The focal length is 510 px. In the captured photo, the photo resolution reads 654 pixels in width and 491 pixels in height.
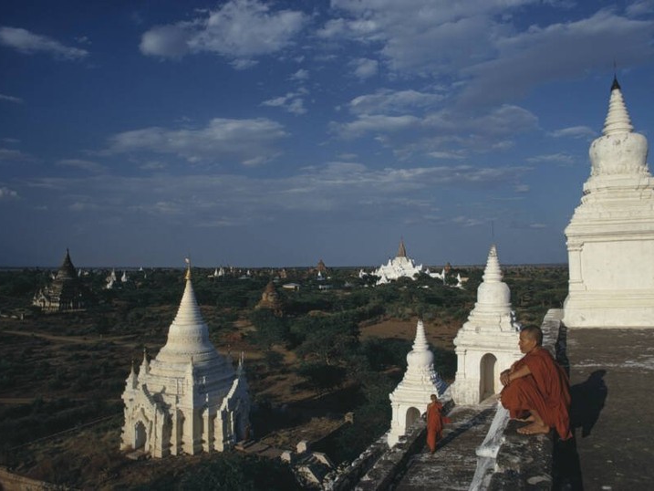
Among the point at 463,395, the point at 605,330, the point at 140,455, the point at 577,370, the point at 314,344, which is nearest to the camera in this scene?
the point at 577,370

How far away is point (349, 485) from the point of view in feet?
24.2

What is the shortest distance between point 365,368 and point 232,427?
1102 cm

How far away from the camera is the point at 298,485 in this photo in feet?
40.6

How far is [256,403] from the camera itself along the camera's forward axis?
2165 cm

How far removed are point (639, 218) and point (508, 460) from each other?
878 centimetres

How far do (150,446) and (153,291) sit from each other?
58215mm

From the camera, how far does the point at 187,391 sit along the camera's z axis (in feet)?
54.8

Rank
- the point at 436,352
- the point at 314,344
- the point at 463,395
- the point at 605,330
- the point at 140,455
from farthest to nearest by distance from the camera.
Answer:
the point at 314,344
the point at 436,352
the point at 140,455
the point at 463,395
the point at 605,330

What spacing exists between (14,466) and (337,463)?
1032 cm

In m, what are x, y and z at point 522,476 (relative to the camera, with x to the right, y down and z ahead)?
(1.23, 1.46, 3.15)

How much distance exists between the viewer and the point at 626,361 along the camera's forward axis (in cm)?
690

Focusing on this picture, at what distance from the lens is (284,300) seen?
5401cm

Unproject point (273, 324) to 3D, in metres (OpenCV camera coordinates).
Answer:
(-4.08, 6.02, 38.56)

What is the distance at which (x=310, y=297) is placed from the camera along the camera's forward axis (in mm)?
62510

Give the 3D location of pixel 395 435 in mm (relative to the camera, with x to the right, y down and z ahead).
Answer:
(1753, 4869, 12878)

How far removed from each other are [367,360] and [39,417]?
609 inches

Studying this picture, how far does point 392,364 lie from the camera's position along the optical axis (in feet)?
97.9

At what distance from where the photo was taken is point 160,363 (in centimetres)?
1761

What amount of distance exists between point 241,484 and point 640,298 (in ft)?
29.7

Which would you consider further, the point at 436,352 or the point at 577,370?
the point at 436,352

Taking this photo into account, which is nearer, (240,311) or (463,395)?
(463,395)

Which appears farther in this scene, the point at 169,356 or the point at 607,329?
the point at 169,356
